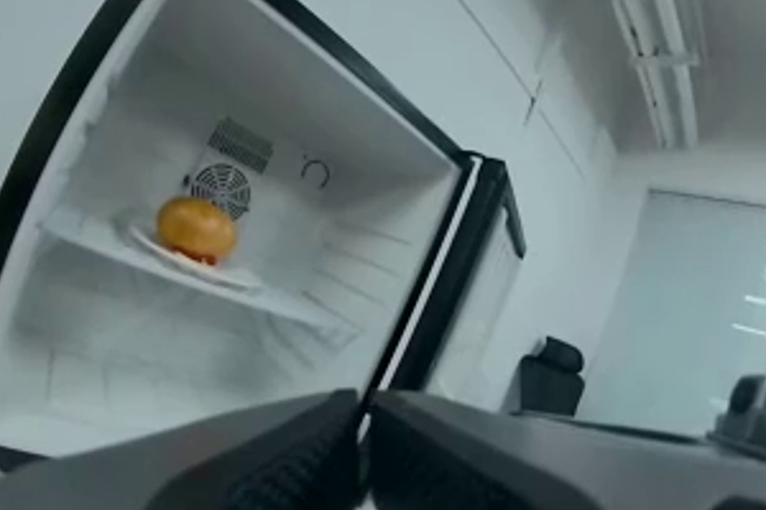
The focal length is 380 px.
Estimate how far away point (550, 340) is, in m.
2.264
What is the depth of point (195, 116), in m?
0.469
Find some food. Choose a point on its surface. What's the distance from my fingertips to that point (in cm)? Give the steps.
Where the fingertips would meet: at (397, 379), depth ≈ 11.0 cm
Food: at (197, 228), depth ≈ 38.0 cm
Ahead = object depth - fingertip depth = 38.0 - 11.0 = 27.0 cm
Right of the fingertips ≈ -18.7 cm
Down from the fingertips ≈ -2.6 cm
Straight-line distance = √(ahead² + right² + down²) = √(27.0² + (-18.7)² + (-2.6)²) = 32.9 cm
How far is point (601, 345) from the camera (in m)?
2.449
